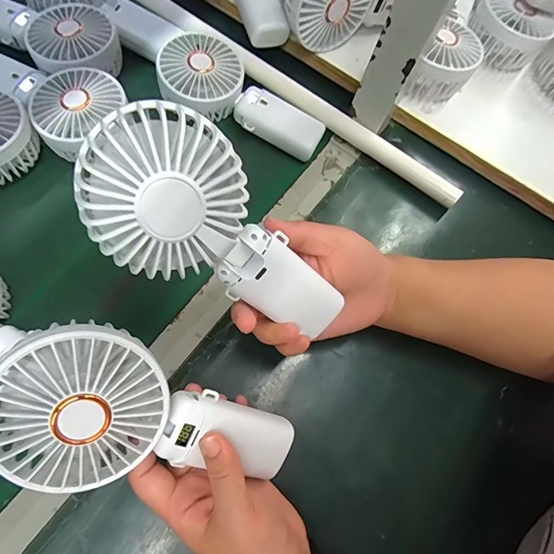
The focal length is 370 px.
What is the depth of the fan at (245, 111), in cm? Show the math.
Opposite edges: (157, 53), (325, 130)
Actual size ≈ 19.5 cm
Size in the image = √((325 - 157)² + (130 - 53)²) = 185 px
Distance from the camera = focal length · actual size / size in the image = 370 · 19.5 / 185 = 39.0 cm
